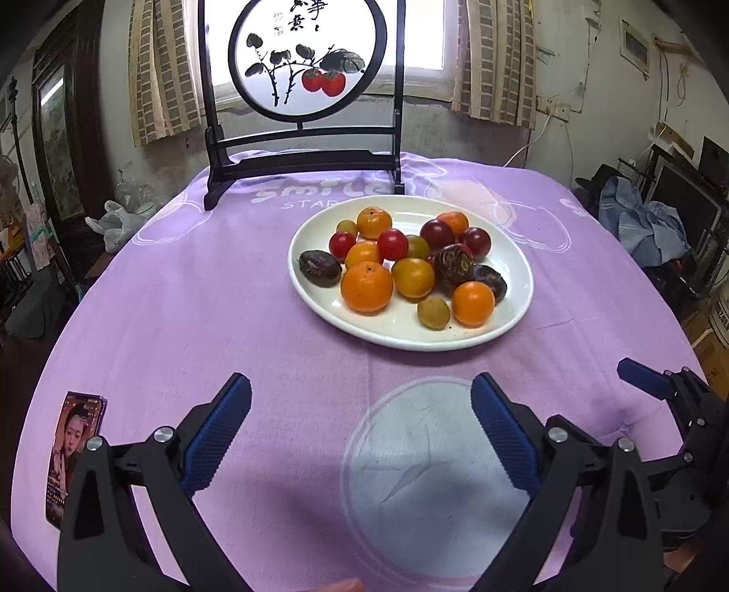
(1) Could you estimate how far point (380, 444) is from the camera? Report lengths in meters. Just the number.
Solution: 0.174
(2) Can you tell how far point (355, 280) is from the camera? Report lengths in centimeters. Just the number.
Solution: 23.3
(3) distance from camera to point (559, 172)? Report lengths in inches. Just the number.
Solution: 38.2
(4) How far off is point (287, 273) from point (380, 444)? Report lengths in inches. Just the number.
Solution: 8.0
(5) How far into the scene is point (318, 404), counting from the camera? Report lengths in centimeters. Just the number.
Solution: 19.6
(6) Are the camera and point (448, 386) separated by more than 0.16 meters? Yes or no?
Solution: Yes
